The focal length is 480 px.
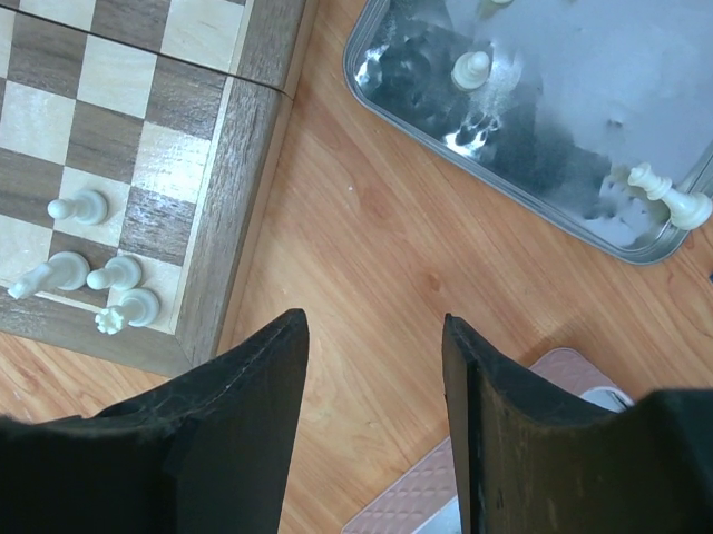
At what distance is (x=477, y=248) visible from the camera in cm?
23.9

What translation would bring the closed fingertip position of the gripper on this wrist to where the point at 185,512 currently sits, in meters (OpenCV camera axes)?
(-0.028, 0.016, -0.083)

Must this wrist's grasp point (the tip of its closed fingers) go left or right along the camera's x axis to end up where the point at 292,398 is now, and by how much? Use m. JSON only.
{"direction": "left", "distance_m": 0.022}

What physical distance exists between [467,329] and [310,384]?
152 millimetres

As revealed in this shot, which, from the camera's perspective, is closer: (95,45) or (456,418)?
(456,418)

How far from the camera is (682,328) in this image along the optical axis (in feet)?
0.781

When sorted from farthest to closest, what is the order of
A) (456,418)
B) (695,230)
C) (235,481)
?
1. (695,230)
2. (456,418)
3. (235,481)

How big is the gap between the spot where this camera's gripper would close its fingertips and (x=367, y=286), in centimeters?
9.8

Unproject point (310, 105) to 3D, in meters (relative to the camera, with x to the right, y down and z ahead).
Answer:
(-0.022, -0.079, 0.235)

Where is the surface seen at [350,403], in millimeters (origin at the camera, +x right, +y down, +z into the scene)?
(-3, 73, 258)

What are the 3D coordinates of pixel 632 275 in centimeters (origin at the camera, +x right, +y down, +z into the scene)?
(14.2, 0.4, 23.6)

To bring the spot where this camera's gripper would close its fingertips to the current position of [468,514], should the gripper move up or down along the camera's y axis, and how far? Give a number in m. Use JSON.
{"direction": "down", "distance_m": 0.035}

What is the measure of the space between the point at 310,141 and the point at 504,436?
7.74 inches

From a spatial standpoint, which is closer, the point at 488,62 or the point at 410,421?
the point at 488,62

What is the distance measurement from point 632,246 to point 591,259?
0.84 inches

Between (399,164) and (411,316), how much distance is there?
78 millimetres

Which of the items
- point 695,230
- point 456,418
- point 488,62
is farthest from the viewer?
point 695,230

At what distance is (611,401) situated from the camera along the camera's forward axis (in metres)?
0.205

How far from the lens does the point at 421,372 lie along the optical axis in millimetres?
252

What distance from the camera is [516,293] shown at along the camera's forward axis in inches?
9.51

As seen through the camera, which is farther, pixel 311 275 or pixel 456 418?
pixel 311 275

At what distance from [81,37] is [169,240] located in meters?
0.094

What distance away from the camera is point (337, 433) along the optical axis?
0.856 feet

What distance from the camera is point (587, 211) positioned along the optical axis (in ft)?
0.757

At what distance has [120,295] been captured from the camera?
0.228m

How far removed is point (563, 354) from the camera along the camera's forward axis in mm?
236
